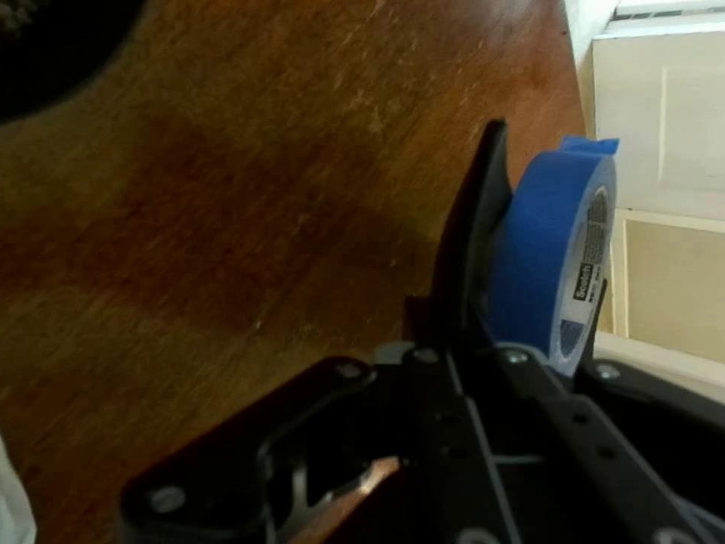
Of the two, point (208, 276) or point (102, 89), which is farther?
point (208, 276)

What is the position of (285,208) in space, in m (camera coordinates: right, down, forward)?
(-0.031, -0.025, 0.223)

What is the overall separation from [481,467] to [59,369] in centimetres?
13.5

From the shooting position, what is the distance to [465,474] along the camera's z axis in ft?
0.271

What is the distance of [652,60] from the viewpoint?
226.3cm

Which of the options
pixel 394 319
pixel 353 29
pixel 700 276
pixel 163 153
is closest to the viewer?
pixel 163 153

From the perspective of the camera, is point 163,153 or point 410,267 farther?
point 410,267

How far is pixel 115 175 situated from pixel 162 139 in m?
0.020

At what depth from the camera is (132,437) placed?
0.615 ft

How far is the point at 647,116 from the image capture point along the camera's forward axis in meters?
2.408

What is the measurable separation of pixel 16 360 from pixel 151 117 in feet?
0.272

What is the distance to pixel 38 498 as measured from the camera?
0.544 feet

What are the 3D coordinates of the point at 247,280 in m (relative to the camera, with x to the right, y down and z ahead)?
(-0.045, 0.003, 0.214)

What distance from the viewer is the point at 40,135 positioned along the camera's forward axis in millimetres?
148

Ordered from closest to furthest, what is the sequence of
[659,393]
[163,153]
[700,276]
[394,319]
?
[659,393] → [163,153] → [394,319] → [700,276]

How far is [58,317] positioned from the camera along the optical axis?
0.161m

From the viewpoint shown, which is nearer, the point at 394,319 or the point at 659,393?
the point at 659,393

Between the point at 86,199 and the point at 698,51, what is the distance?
99.42 inches

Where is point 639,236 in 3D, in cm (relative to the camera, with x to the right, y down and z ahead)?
(138.7, -18.1, 286.4)

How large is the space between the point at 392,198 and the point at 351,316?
0.203 ft

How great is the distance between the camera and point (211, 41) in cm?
18.3

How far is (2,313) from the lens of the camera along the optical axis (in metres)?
0.149

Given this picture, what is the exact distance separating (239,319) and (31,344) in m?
0.076
